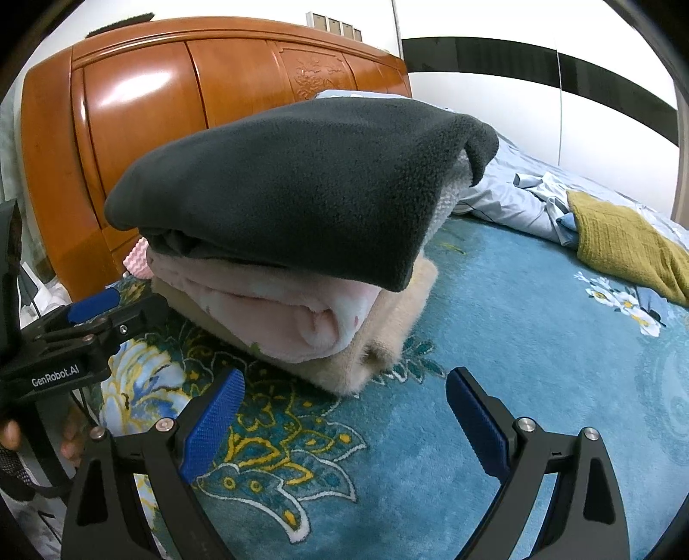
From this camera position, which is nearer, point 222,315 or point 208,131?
point 208,131

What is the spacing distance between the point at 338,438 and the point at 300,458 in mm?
31

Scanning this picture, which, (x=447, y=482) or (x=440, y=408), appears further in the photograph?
(x=440, y=408)

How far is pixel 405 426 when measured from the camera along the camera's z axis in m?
0.173

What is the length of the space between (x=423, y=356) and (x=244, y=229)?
0.606 feet

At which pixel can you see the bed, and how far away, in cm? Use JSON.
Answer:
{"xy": [538, 344], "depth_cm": 21.4}

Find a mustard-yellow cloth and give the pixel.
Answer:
[624,245]

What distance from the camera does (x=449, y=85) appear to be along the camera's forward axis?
1210mm

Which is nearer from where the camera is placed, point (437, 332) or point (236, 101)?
point (437, 332)

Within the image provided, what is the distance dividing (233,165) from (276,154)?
24 millimetres

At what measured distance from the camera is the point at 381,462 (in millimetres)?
153

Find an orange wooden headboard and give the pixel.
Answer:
[172,94]

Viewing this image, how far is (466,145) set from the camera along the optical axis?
7.7 cm

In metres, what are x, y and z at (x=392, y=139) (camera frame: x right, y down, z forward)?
(0.018, -0.057, 0.083)

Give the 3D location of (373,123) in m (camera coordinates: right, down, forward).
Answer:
(0.012, -0.070, 0.090)

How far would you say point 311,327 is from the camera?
0.521 ft

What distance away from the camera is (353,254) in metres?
0.095

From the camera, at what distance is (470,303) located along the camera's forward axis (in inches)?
10.95

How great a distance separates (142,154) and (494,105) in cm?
180.3

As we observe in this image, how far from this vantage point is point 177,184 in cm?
12.0
